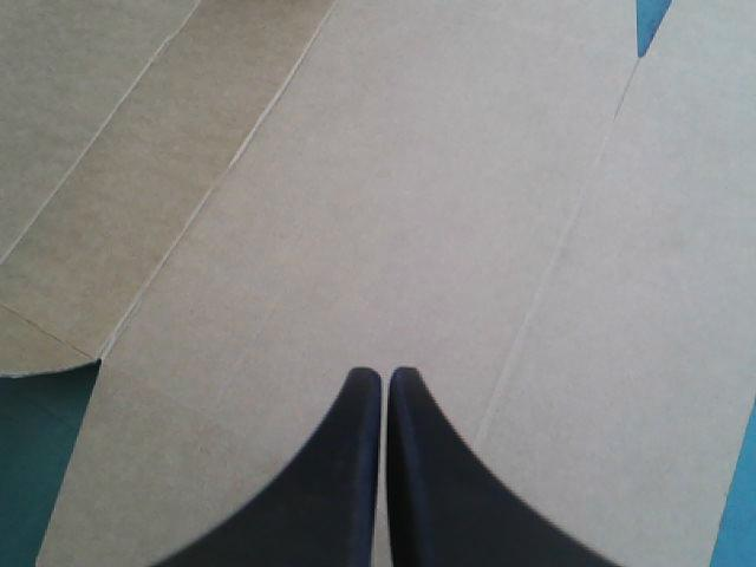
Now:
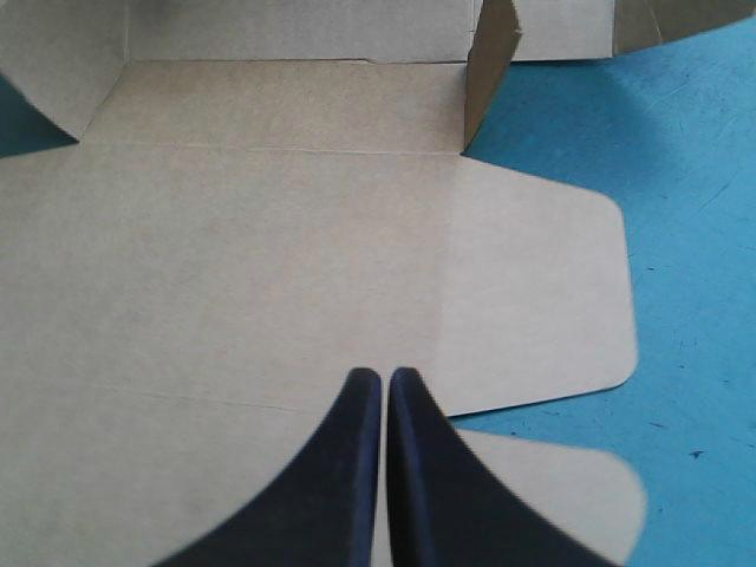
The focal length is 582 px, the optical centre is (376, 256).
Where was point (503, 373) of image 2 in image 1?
hidden
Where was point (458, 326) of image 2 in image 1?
hidden
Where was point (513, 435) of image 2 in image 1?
hidden
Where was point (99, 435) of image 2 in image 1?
out of view
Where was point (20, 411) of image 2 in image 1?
out of view
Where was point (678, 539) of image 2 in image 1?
out of view
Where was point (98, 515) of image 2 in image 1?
out of view
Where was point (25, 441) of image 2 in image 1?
out of view
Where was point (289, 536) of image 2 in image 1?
on the gripper
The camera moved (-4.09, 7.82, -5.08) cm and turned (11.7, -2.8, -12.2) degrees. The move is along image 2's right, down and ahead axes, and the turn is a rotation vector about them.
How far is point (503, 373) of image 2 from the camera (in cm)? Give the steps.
Match in image 1: hidden, so can't triangulate
Depth by eye ≈ 29.4 cm
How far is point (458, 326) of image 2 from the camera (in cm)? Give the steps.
Match in image 1: hidden, so can't triangulate
Depth by eye ≈ 31.1 cm
